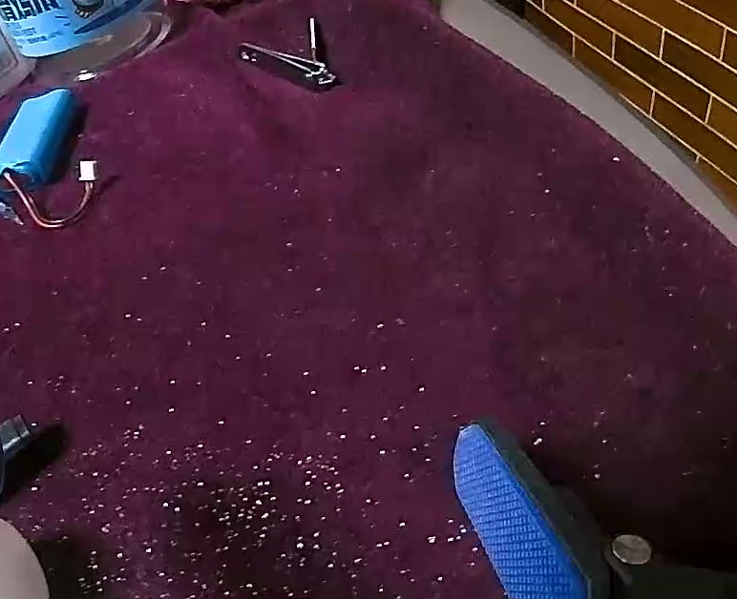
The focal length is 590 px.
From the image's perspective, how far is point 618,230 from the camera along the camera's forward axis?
136mm

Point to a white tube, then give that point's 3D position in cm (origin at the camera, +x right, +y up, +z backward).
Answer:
(1, 574), at (-7.9, -6.6, -10.4)

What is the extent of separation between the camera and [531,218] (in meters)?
0.16

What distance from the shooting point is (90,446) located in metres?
0.15

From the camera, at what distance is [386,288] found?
176mm

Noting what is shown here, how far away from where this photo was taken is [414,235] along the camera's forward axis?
18.6 centimetres

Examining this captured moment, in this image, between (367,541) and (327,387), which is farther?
(327,387)

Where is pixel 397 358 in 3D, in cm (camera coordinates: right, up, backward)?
(0.8, -1.6, -16.1)

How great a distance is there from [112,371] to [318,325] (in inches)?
2.57

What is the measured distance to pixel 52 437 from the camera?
154 mm

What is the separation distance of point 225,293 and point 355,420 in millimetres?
62

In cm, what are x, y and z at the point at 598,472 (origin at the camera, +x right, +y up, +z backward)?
(5.7, -4.1, -13.1)

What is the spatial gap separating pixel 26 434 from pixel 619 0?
0.89 m

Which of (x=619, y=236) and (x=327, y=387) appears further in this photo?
(x=327, y=387)

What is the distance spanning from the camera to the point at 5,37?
286 millimetres

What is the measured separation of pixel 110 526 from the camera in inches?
5.37

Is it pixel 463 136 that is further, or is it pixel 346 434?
pixel 463 136
